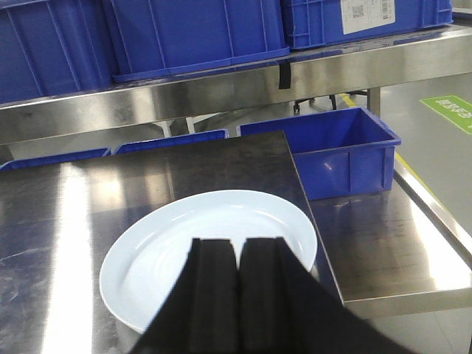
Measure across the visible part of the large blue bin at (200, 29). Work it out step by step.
True size ≈ 29.9 cm
Opposite edges: (113, 40), (281, 19)
Size in pixels = √((281 − 113)² + (40 − 19)²) = 169 px
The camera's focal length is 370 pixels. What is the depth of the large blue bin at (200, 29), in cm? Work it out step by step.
Depth = focal length × true size ÷ size in pixels = 370 × 29.9 ÷ 169 = 65.5 cm
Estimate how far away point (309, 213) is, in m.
0.369
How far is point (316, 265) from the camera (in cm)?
30.2
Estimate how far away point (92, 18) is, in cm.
62.0
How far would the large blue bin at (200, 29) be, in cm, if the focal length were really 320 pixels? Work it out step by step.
Depth = focal length × true size ÷ size in pixels = 320 × 29.9 ÷ 169 = 56.6 cm
